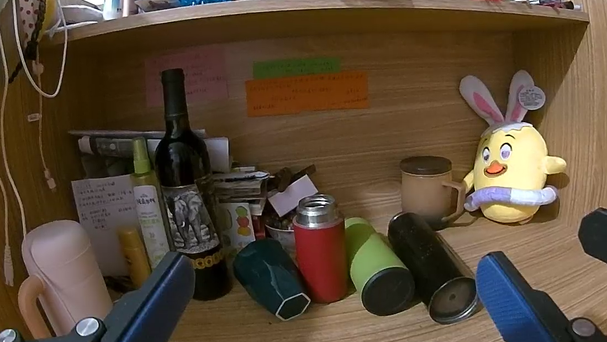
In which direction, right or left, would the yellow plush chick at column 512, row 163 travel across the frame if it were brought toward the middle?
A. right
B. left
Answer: B. left
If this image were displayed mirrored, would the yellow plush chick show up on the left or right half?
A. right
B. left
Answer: B. left
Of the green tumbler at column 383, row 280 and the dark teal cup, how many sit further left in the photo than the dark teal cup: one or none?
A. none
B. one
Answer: A. none
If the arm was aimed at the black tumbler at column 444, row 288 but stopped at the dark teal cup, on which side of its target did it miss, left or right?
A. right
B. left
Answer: B. left
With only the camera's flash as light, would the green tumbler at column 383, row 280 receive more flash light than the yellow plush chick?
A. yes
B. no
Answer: A. yes
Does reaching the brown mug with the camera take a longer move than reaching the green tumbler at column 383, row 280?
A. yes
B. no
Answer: A. yes
